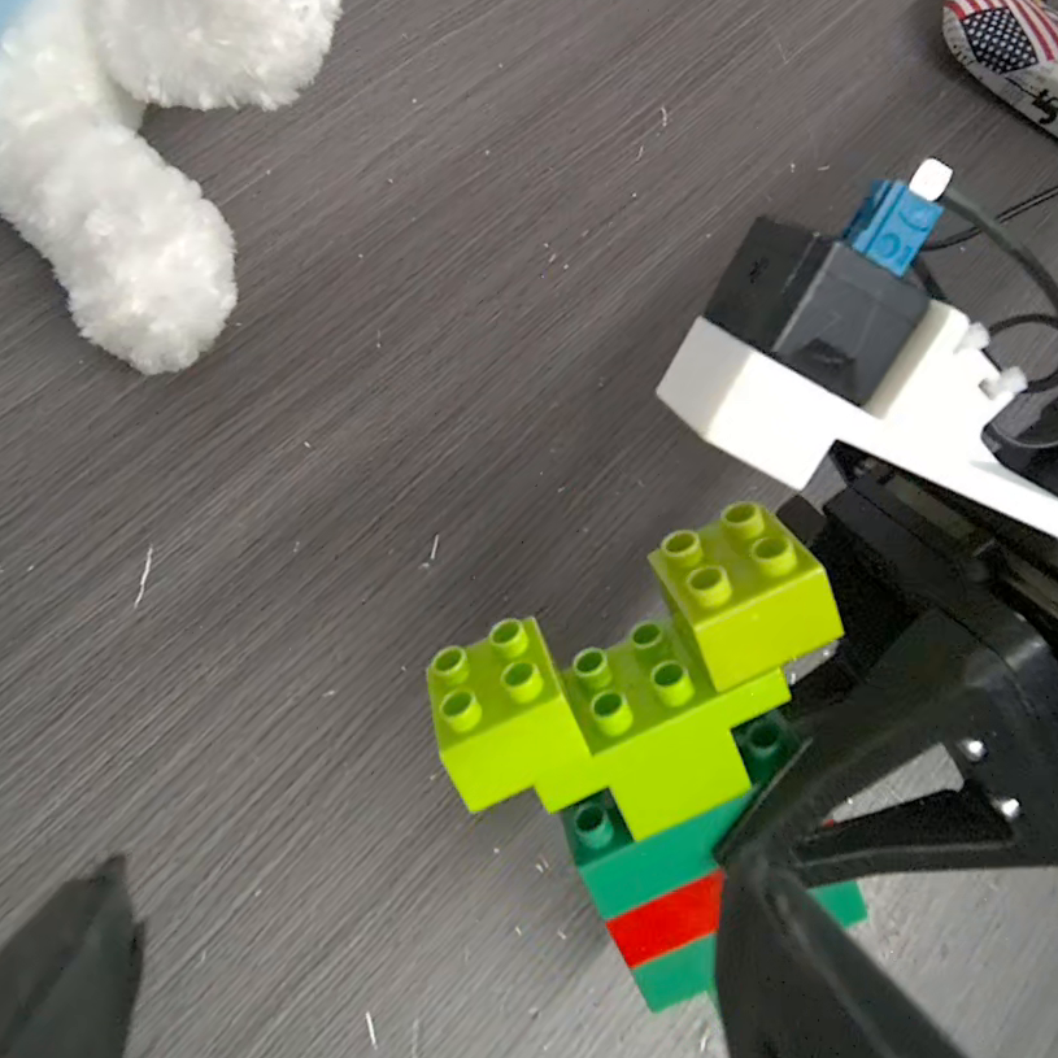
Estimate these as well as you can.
Does the green brick near column 745, row 582 measure less than 2 cm in width? Format: JSON Answer: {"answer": false}
Would moving the green brick near column 745, row 582 left or right bring it to the horizontal centre of the image? Format: JSON Answer: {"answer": "left"}
Relative to the photo, should the green brick near column 745, row 582 be pushed down or up so it arrives at the red block near column 667, row 923? Format: JSON Answer: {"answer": "down"}
